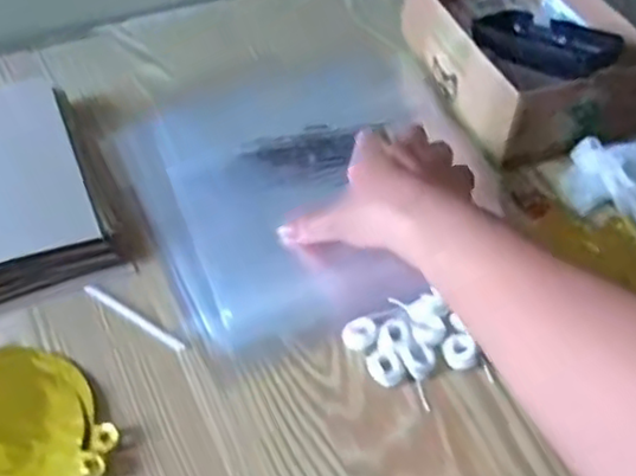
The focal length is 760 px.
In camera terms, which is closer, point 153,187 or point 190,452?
point 190,452

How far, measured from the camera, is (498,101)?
1.764 feet

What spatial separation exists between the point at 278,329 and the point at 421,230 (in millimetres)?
120

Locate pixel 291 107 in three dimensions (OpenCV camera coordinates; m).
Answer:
(-0.021, -0.104, 0.608)

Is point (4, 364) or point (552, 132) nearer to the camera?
point (4, 364)

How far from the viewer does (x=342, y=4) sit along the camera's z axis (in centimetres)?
71.8

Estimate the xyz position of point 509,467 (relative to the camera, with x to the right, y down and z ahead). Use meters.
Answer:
(0.104, 0.124, 0.408)

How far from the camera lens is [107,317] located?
18.38 inches

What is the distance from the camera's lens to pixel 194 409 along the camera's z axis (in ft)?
1.403

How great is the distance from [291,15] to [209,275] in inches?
12.27

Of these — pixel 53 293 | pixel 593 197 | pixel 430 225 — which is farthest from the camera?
pixel 593 197

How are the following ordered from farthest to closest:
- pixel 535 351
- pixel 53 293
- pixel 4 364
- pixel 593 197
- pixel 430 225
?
pixel 593 197
pixel 53 293
pixel 4 364
pixel 430 225
pixel 535 351

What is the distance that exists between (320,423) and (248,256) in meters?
0.133

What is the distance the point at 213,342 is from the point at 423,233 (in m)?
0.148

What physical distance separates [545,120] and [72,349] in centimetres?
35.0

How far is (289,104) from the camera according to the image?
0.609 meters

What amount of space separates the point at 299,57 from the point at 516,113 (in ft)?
0.690

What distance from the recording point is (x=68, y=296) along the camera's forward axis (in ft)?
1.572

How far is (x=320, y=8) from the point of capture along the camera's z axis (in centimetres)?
70.9

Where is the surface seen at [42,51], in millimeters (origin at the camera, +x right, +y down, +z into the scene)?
(-234, -158, 648)

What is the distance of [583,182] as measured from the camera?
0.542 meters

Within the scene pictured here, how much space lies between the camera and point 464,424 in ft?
1.395
